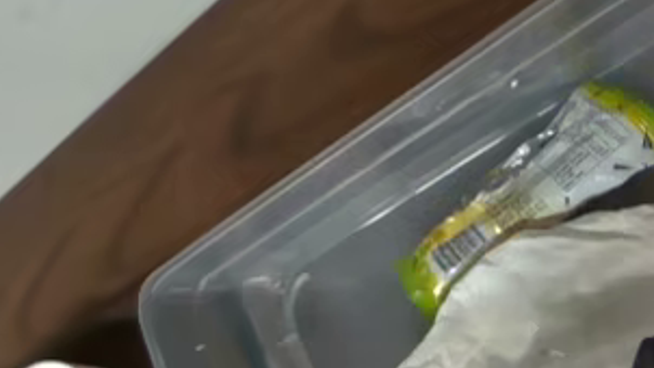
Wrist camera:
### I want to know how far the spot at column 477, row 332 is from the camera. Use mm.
approximately 321 mm

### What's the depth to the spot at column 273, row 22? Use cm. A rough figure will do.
approximately 43 cm

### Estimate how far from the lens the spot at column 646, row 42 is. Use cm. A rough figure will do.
approximately 32 cm

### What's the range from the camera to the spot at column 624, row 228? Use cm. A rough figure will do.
approximately 30 cm

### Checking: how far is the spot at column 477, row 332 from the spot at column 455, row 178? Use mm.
approximately 81 mm

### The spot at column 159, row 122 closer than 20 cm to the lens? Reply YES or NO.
NO

